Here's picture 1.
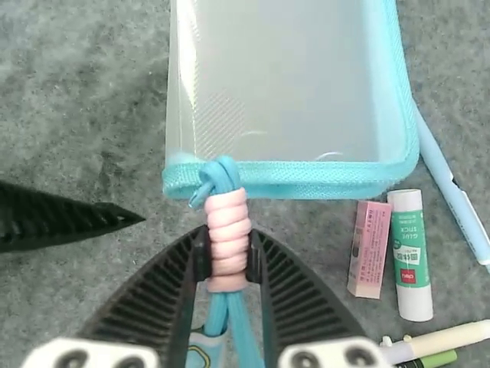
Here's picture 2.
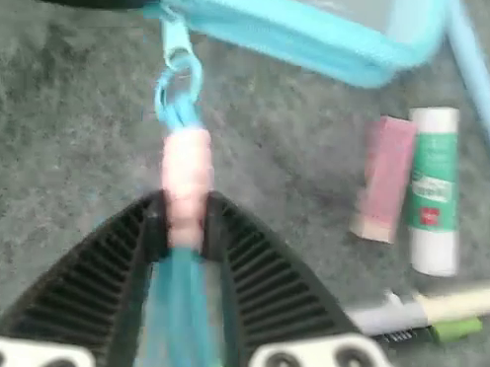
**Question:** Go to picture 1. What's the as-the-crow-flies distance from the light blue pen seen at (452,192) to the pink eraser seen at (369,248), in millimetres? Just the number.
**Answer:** 68

